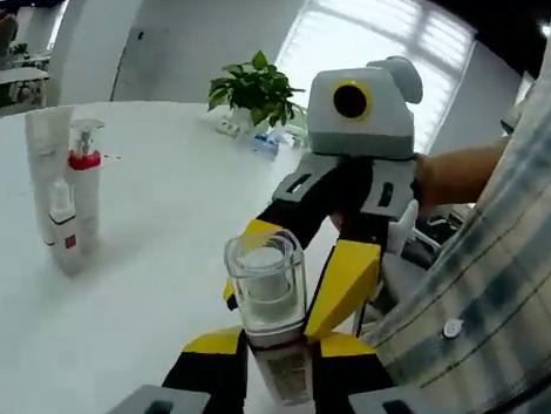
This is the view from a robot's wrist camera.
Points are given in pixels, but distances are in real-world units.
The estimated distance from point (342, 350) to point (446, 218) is 186.2 centimetres.
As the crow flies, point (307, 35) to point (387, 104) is 252.6 centimetres.
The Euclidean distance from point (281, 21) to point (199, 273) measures 262.7 centimetres.
